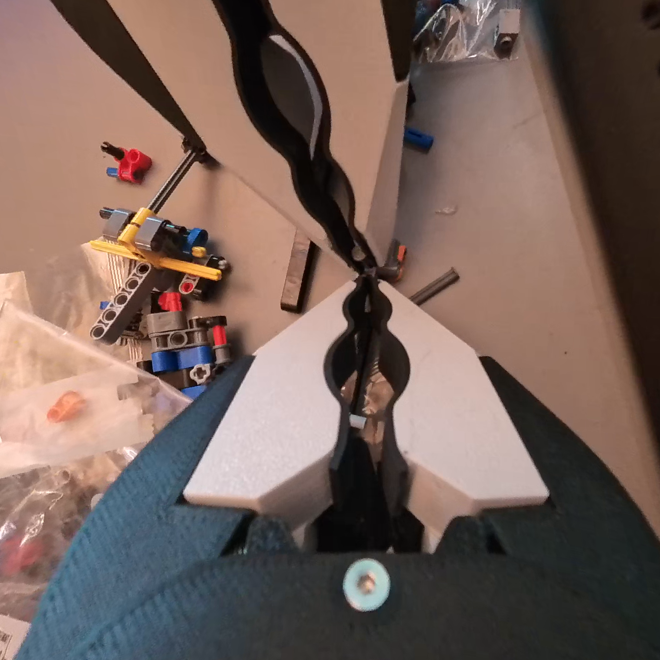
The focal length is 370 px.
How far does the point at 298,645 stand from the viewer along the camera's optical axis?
45 mm

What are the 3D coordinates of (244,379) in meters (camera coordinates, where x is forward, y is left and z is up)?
(0.091, 0.019, -0.011)

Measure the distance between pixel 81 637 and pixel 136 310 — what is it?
0.473 ft

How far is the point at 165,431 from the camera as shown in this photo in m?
0.08

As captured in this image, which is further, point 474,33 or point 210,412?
point 474,33

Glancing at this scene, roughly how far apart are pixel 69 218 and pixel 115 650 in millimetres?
222

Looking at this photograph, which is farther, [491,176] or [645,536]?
[491,176]

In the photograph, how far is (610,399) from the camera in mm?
135

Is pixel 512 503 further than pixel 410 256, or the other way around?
pixel 410 256

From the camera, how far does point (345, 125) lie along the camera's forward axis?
0.330ft

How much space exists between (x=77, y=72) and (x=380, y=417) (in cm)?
24.4

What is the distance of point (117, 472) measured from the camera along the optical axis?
0.633 feet

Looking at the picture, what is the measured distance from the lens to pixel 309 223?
0.412 feet

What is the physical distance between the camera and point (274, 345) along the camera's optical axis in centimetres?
10.1

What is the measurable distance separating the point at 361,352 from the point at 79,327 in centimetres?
14.8

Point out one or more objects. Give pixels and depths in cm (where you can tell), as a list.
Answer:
- dark axle (433, 284): 15.5 cm
- thin black axle (369, 342)

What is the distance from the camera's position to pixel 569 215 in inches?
5.61

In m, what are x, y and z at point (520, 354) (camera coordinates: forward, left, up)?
(0.146, -0.079, -0.010)
